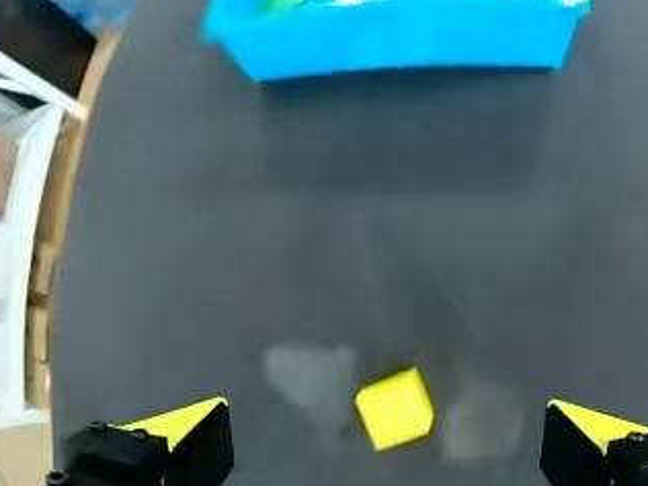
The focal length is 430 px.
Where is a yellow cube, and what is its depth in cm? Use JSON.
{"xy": [394, 405], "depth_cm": 21.0}
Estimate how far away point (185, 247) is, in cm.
28.2
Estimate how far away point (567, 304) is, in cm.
23.3
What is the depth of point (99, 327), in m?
0.284
